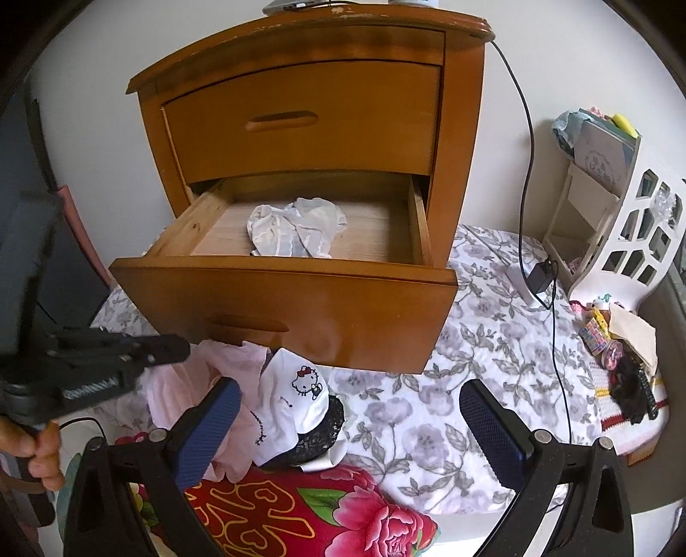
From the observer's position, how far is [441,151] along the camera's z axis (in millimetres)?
268

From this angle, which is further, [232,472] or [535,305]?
[535,305]

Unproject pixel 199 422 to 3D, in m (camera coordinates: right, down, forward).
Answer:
(-0.054, 0.045, 0.076)

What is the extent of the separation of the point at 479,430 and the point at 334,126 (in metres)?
0.328

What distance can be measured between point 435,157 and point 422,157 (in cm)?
1.8

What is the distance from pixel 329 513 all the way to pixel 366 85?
432 mm

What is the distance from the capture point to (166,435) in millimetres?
65

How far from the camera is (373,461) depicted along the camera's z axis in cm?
32.0

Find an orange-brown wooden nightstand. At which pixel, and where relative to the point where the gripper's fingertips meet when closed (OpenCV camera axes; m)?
(300, 116), offset (-0.061, -0.264, 0.139)

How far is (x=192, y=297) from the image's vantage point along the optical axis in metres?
0.234

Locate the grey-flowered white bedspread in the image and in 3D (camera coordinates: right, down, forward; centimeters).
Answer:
(450, 407), at (16.3, 17.4, 36.9)

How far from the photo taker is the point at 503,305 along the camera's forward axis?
50.0cm

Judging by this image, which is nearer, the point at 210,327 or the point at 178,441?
the point at 178,441

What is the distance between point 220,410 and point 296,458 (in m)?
0.195

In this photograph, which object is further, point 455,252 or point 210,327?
point 455,252

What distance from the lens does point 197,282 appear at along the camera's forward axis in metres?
0.215

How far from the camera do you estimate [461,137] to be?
9.76 inches

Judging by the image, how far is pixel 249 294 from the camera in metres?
0.218

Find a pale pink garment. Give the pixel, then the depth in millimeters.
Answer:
(240, 364), 253 millimeters

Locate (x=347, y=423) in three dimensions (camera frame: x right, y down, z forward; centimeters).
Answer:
(-0.1, 18.7, 35.9)
